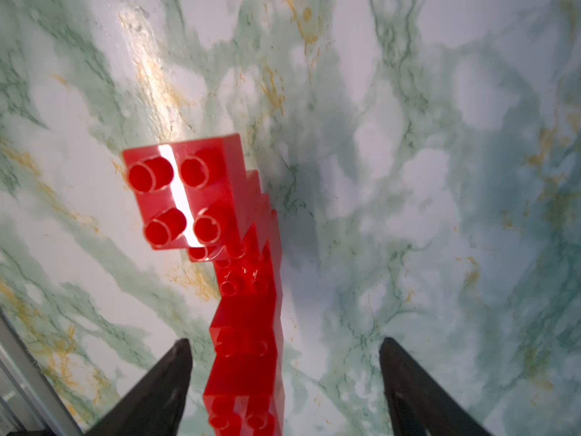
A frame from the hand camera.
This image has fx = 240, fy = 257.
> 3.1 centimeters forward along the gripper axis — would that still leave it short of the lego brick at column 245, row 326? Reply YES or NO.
NO
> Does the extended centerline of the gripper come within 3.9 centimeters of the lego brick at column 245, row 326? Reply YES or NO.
YES
